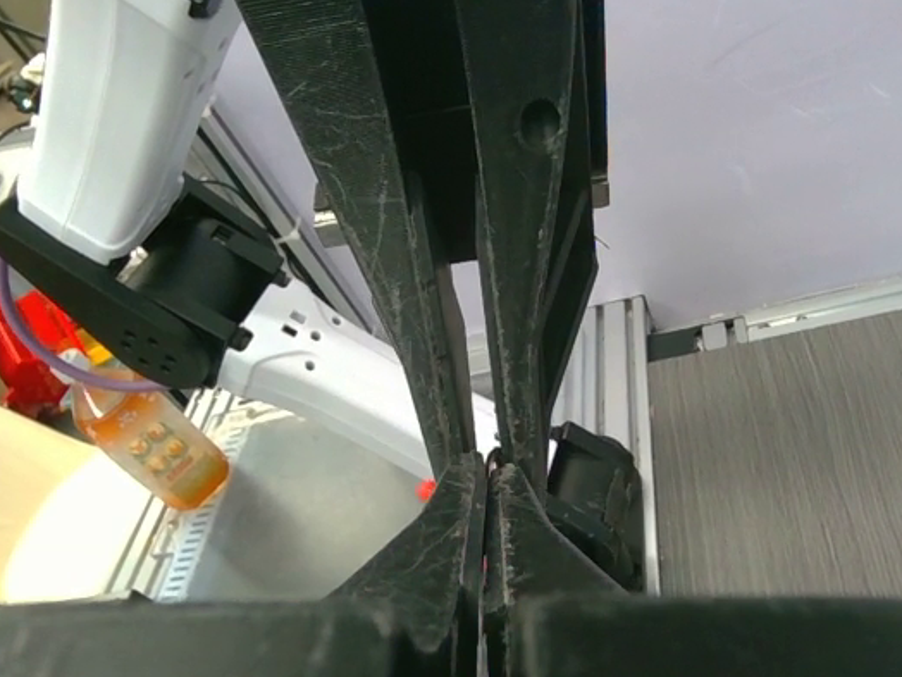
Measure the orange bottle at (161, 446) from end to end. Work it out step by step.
Physical span ≈ 16.3 cm
Endpoints: (95, 387), (214, 494)
Apparent span = √((214 - 95)² + (494 - 387)²) = 160 px
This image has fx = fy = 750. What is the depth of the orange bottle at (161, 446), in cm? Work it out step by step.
Distance from the camera = focal length × physical span / apparent span = 750 × 16.3 / 160 = 76.4 cm
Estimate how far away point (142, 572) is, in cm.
77.1
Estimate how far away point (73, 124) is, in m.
0.303
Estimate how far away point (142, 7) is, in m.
0.244
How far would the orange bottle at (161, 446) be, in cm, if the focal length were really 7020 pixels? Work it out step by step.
Distance from the camera = focal length × physical span / apparent span = 7020 × 16.3 / 160 = 715.2 cm
